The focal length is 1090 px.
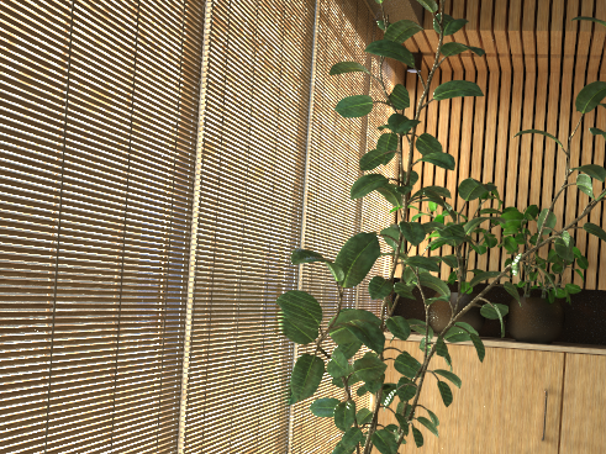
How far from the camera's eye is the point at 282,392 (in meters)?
4.53

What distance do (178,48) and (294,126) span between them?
1433 millimetres

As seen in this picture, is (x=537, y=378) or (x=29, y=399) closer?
(x=29, y=399)

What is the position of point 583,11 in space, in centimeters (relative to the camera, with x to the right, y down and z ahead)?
(157, -120, 623)

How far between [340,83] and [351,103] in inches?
21.2

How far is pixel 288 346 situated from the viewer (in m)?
4.60

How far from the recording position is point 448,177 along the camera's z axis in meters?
7.47

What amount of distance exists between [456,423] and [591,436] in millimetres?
821

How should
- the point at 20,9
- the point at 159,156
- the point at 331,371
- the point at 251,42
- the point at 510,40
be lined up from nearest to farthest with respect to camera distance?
the point at 20,9
the point at 159,156
the point at 251,42
the point at 331,371
the point at 510,40

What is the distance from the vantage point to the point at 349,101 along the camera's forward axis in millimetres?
4906

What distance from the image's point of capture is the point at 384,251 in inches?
280

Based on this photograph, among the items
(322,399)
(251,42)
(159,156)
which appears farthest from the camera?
(322,399)

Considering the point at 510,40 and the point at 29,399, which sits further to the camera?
the point at 510,40

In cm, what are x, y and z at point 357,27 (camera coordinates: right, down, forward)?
(28, -103, 579)

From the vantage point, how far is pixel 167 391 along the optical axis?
3.14 m

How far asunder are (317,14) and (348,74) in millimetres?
784

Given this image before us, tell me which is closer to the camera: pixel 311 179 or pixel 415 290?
pixel 311 179

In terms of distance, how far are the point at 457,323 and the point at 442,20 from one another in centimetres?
160

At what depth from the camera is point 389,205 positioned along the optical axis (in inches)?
285

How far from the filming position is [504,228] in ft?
24.1

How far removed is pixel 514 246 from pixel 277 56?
3246mm

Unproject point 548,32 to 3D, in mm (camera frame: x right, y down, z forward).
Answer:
(1515, -1194, 6838)

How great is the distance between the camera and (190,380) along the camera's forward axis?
3349mm
